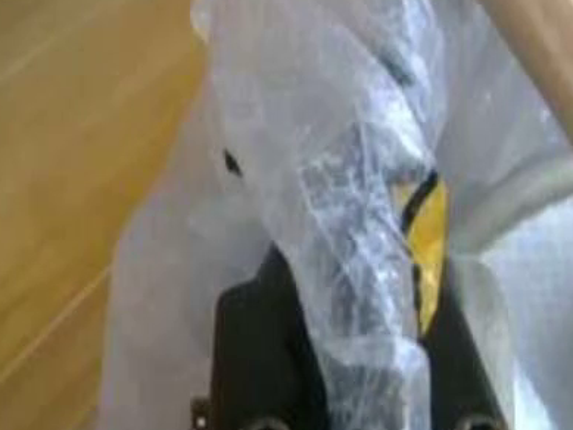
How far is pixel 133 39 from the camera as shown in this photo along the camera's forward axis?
46.8 cm

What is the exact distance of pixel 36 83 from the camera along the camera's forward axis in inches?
16.79

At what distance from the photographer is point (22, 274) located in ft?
1.157

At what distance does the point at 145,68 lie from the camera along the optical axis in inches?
17.97

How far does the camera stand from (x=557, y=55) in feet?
0.434
